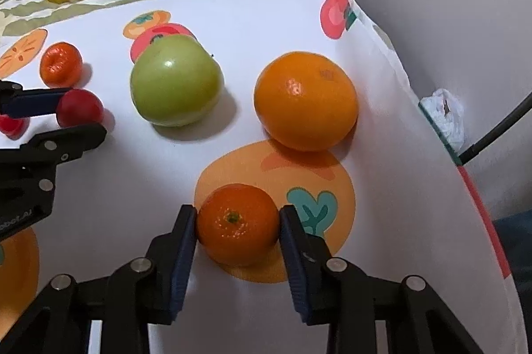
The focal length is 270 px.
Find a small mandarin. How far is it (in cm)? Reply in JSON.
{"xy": [238, 227], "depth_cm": 10.6}
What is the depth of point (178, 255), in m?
0.083
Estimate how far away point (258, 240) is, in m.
0.107
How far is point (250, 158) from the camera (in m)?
0.159
